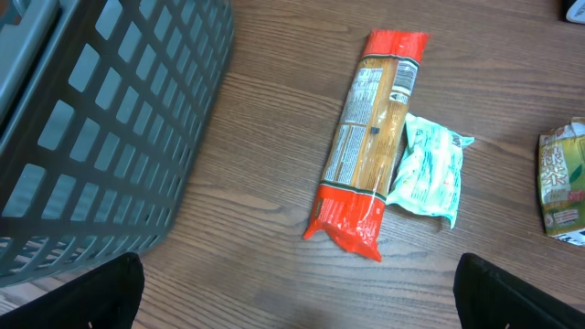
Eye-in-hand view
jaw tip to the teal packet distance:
0.281 metres.
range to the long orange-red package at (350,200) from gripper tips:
0.243 metres.
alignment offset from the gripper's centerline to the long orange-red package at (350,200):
Right 0.063 metres and down 0.108 metres.
